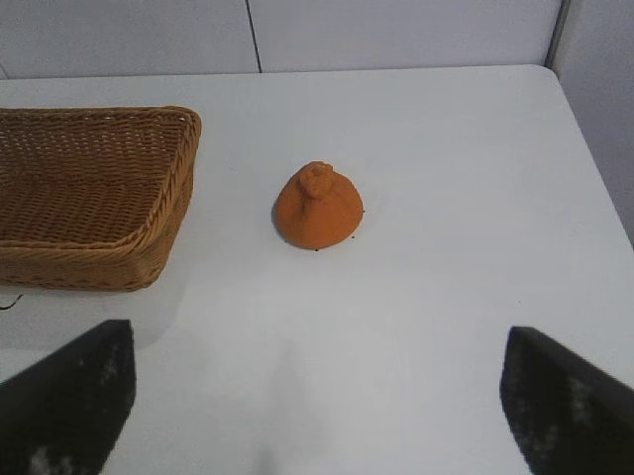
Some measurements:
- camera range to the spot at (41, 182) (centimetres): 56
- the spot at (233, 261) distance from viewpoint (centimetres): 47
- the spot at (180, 461) depth estimate (centimetres): 35
